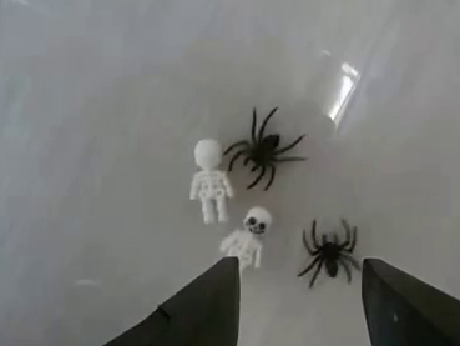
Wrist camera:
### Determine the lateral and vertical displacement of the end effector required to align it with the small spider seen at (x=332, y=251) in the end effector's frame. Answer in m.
The alignment correction needed for the small spider seen at (x=332, y=251) in the tool frame is 0.020 m right and 0.027 m down.

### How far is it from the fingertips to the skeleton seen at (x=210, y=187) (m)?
Right now, the skeleton seen at (x=210, y=187) is 0.075 m from the gripper tips.

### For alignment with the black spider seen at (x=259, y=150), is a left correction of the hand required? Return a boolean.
True

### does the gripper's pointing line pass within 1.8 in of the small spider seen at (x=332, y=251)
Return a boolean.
True

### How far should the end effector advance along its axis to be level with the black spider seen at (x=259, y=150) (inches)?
The forward offset of the black spider seen at (x=259, y=150) from the gripper's fingertips along the gripper's pointing direction is 3.0 in.

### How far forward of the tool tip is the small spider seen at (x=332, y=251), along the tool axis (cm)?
The fingertips would come level with the small spider seen at (x=332, y=251) after a forward move of 7.0 cm.

